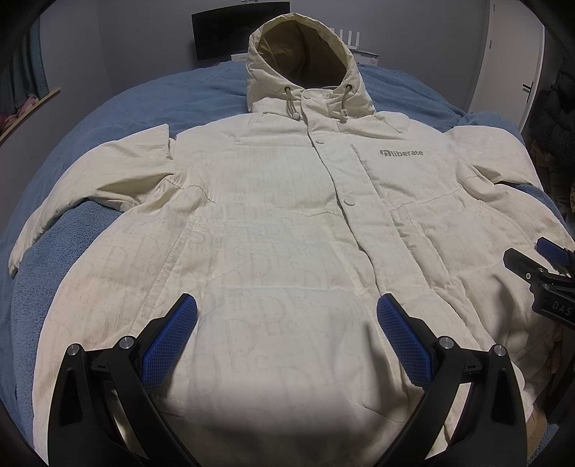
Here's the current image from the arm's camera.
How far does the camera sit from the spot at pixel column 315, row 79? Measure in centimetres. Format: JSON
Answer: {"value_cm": 35.5}
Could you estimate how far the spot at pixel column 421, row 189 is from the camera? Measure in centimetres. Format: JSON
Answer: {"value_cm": 19.9}
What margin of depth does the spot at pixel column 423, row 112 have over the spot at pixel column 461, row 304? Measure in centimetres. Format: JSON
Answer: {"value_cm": 29.8}
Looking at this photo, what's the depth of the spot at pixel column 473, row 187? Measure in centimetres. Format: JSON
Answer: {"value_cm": 21.8}
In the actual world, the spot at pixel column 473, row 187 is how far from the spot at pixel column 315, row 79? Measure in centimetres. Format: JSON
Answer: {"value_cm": 34.1}
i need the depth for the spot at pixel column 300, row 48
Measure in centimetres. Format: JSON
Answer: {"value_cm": 32.0}
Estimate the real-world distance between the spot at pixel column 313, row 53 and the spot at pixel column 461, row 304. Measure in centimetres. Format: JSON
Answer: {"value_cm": 46.4}
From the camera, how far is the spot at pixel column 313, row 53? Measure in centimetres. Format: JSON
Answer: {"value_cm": 32.2}
